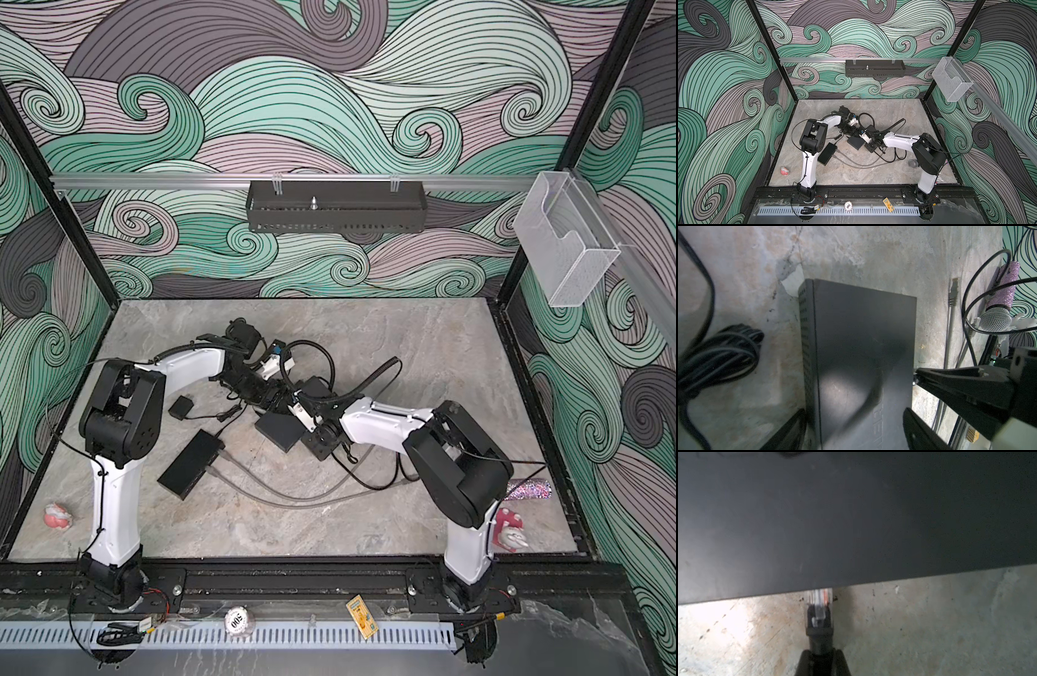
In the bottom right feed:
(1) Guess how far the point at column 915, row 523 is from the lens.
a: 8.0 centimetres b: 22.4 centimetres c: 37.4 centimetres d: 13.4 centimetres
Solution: a
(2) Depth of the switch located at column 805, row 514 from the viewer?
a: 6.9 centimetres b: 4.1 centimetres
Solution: a
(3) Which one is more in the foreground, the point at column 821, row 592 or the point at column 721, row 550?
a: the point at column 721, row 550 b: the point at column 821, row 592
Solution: a
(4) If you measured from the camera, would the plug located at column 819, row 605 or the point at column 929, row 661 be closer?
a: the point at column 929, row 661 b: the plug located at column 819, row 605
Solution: b
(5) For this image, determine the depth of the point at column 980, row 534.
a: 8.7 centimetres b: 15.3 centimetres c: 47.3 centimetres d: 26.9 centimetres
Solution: a
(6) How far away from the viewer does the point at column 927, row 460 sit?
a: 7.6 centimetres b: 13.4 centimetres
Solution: a
